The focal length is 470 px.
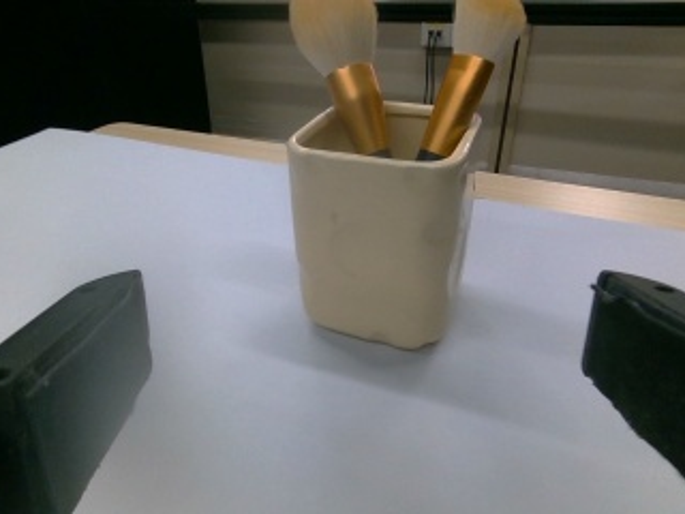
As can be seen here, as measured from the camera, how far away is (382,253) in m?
0.214

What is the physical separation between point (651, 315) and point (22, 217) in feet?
1.503

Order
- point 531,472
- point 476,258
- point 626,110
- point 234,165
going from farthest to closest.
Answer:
point 626,110 > point 234,165 > point 476,258 > point 531,472

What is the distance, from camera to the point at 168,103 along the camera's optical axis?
51.81 inches

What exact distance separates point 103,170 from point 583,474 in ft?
1.574

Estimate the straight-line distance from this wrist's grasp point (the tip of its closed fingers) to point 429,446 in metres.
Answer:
0.123

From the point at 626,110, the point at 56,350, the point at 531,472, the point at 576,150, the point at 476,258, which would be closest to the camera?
the point at 56,350

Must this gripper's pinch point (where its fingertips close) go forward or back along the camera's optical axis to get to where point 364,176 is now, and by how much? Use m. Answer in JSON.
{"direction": "forward", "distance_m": 0.084}

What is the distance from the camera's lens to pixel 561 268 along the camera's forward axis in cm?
31.2

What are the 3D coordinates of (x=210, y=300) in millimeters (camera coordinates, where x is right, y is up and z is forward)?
(-84, -28, 292)

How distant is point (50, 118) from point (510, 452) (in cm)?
120.1

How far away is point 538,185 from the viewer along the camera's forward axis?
0.461 meters

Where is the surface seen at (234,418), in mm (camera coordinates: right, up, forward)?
(-52, -77, 219)

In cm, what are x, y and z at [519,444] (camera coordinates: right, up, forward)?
(7.7, -8.2, 20.5)

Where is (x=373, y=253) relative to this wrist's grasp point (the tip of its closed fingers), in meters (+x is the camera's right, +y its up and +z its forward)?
(0.010, 0.010, 0.103)

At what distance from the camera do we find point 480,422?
0.704 feet

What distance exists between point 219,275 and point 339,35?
0.171 metres

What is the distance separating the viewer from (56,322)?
0.068 meters

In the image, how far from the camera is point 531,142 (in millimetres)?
1416

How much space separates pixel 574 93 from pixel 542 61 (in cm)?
12.7

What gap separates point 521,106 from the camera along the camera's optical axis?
1370mm

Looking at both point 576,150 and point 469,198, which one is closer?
point 469,198

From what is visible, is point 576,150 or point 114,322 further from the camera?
point 576,150

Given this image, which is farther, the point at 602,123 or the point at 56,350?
the point at 602,123

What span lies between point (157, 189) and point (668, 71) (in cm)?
132.1

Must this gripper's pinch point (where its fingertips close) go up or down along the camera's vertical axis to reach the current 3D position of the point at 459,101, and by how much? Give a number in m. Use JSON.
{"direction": "up", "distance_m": 0.080}

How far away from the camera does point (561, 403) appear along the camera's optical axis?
22.2cm
